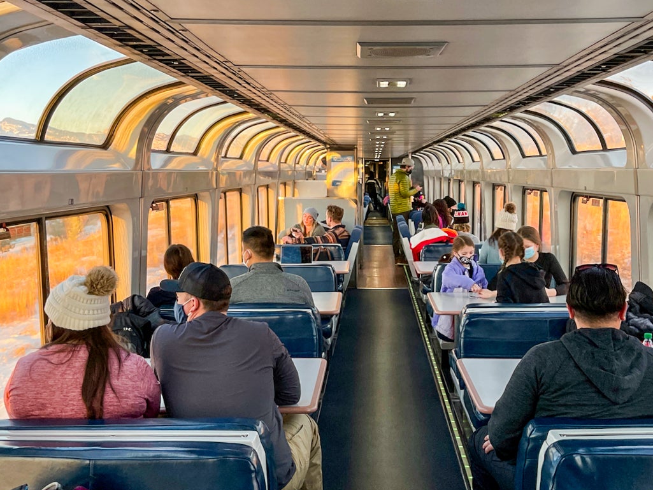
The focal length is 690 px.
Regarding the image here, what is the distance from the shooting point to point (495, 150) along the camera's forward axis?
1151 centimetres

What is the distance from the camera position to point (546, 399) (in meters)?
2.53

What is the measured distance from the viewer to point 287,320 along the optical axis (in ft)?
15.0

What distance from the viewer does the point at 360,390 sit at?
599 centimetres

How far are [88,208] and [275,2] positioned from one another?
9.96 ft

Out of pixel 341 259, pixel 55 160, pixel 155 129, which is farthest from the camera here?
pixel 341 259

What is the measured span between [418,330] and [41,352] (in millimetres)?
5956

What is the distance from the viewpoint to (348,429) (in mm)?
5110

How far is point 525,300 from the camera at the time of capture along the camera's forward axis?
4.92 m

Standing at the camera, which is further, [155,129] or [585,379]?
[155,129]

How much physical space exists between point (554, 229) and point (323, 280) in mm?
2799

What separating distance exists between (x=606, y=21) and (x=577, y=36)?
11.4 inches

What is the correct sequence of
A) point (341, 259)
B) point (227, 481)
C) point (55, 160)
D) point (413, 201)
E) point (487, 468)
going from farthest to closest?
point (413, 201) > point (341, 259) > point (55, 160) > point (487, 468) > point (227, 481)

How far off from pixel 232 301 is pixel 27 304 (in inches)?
52.0

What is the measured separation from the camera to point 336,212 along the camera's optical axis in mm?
10526

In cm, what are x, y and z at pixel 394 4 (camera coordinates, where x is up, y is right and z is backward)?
(82, 24, -237)

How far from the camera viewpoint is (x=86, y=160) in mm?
4652

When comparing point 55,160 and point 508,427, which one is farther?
point 55,160

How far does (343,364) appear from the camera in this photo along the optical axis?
22.4 ft

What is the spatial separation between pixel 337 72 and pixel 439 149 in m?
14.1

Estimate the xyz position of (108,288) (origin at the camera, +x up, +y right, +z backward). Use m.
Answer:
(-0.17, -0.85, -2.74)

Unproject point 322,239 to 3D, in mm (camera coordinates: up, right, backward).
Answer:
(66, -52, -9415)
